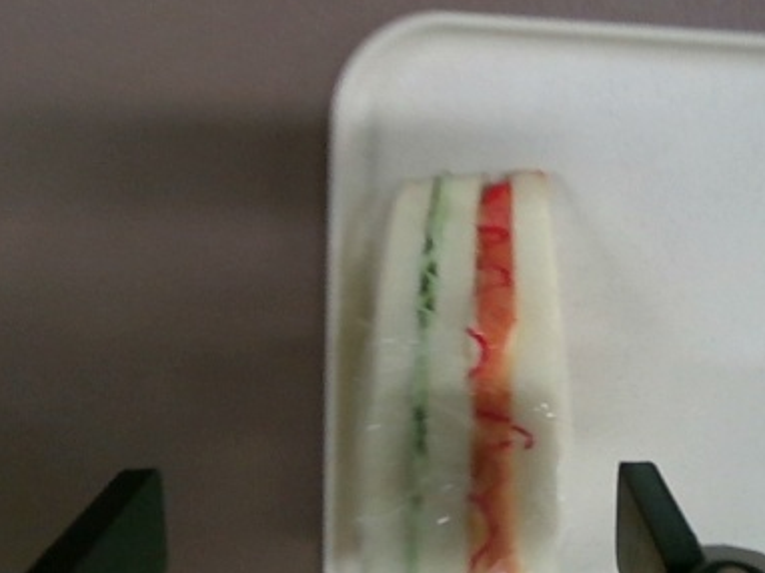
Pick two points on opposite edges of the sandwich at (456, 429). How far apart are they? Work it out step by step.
Real size ≈ 5.7 cm
Opposite edges: (359, 429), (567, 429)
Apparent size = 567 - 359 = 208 px
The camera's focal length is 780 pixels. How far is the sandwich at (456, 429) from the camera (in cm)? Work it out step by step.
Distance = focal length × real size / apparent size = 780 × 5.7 / 208 = 21.4 cm
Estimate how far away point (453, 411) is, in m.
0.21
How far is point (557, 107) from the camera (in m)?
0.25
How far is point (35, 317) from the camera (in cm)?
26.9
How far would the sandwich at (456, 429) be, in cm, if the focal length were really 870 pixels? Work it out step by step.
Distance = focal length × real size / apparent size = 870 × 5.7 / 208 = 23.8 cm
